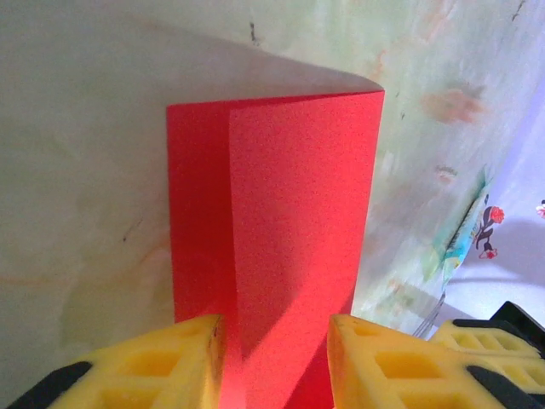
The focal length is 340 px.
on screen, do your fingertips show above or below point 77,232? The fingertips appear below point 77,232 in the image.
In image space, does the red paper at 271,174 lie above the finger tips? Yes.
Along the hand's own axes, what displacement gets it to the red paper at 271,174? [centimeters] Estimate: 0.2 centimeters left, 3.8 centimeters up and 0.8 centimeters forward.
